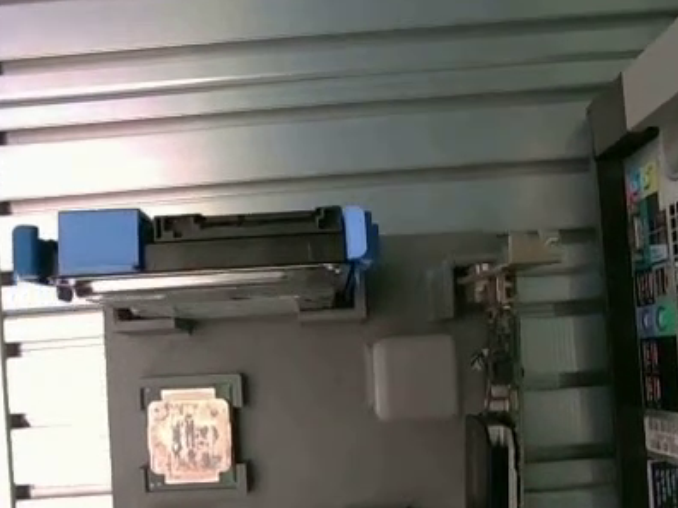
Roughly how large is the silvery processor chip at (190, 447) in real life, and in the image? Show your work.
Physical span: about 4.9 cm
Opposite edges: (190, 389), (190, 483)
Apparent span = 483 - 389 = 94 px
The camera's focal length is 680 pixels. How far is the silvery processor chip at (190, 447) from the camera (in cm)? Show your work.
Distance from the camera = focal length * physical span / apparent span = 680 * 4.9 / 94 = 35.4 cm
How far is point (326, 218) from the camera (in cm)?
21.9
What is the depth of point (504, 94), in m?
0.375
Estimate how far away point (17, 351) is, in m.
0.380
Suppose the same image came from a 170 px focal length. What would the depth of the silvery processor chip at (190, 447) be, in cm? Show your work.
Distance from the camera = focal length * physical span / apparent span = 170 * 4.9 / 94 = 8.9 cm
